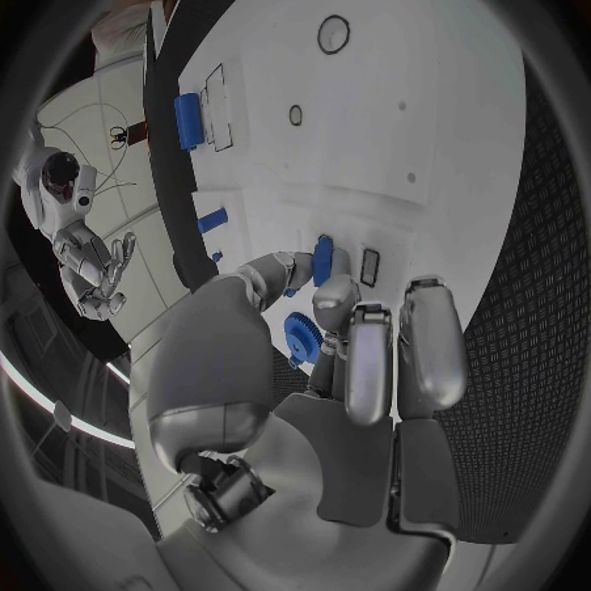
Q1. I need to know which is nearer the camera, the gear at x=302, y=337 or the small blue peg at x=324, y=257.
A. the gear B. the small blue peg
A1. B

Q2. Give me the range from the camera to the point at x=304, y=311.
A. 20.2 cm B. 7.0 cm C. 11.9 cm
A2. A

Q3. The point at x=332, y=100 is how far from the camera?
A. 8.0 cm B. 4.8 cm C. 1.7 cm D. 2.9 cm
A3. A

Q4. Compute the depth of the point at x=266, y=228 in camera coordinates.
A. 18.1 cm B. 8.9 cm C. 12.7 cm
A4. A

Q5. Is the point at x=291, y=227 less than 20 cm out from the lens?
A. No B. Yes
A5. B

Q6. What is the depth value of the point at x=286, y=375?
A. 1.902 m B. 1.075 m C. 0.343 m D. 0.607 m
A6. C

